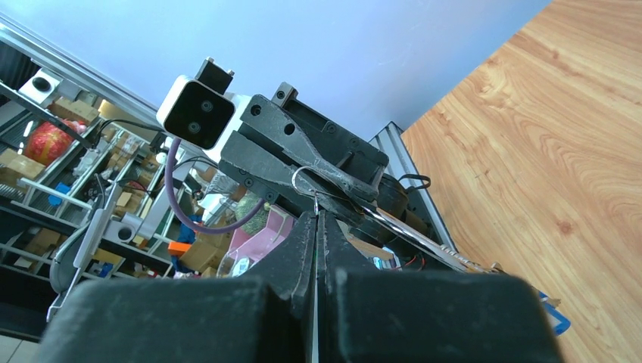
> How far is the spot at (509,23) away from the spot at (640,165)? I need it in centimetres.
37.4
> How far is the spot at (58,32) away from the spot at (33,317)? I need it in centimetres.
398.0
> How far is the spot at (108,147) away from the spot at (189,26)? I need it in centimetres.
429.6
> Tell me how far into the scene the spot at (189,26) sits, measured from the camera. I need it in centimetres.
56.8
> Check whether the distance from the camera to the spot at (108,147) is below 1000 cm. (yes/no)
yes
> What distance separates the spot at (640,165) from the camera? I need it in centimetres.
31.9
